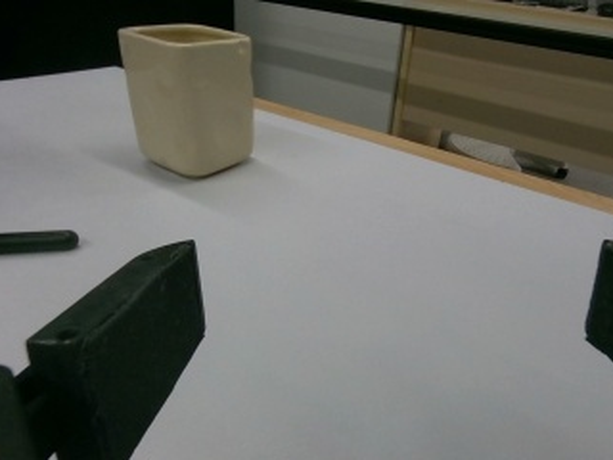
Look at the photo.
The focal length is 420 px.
- Quick one: is the beige square cup under 4 cm wide?
(a) No (b) Yes
- a
- Tell me the distance from the viewpoint to the beige square cup.
(a) 29.2 cm (b) 60.5 cm (c) 125.3 cm (d) 14.1 cm
- a
